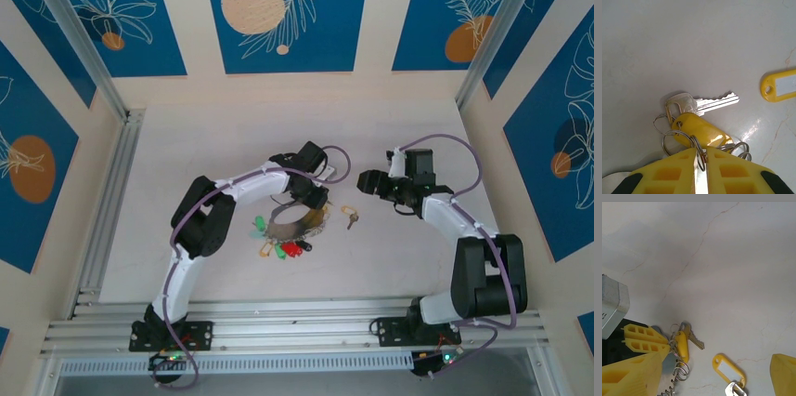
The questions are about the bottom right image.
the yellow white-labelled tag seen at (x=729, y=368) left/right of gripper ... right
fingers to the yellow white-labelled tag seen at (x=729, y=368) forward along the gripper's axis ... 7.0 cm
